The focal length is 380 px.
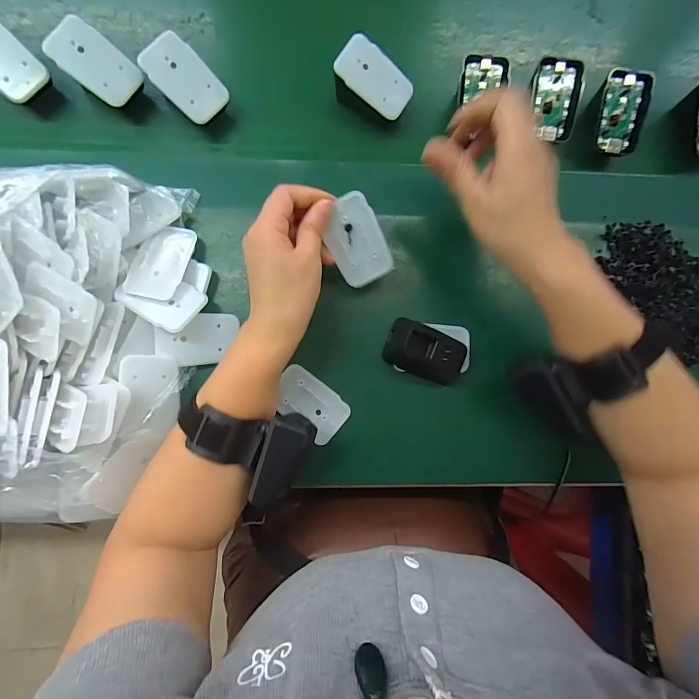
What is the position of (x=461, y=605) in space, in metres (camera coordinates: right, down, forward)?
(0.070, 0.160, 0.235)

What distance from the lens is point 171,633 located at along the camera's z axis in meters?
0.211

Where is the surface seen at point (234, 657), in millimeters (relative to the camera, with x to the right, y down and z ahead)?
(-64, 170, 207)

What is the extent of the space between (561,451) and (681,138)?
32.2cm

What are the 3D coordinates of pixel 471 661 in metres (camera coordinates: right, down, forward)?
(0.066, 0.170, 0.205)

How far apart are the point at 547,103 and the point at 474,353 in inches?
9.40

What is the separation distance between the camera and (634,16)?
1.019 m

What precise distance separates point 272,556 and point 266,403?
0.174 metres

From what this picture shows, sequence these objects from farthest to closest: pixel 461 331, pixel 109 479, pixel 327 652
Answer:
pixel 461 331
pixel 109 479
pixel 327 652

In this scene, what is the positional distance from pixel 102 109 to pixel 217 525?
390 mm

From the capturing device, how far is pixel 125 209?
301 millimetres

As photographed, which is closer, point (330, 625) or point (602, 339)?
point (330, 625)

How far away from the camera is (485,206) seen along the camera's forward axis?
10.26 inches

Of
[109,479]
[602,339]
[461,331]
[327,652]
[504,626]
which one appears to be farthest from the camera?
[461,331]

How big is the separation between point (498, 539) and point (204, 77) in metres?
0.519

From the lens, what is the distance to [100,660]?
0.620ft

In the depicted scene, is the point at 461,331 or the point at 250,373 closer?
the point at 250,373

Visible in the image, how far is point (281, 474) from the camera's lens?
27.7 centimetres

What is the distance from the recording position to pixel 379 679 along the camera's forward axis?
189mm

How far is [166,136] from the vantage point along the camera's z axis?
1.218ft

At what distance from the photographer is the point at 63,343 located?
294mm

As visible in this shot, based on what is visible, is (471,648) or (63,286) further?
(63,286)

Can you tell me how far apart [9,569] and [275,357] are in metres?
1.183
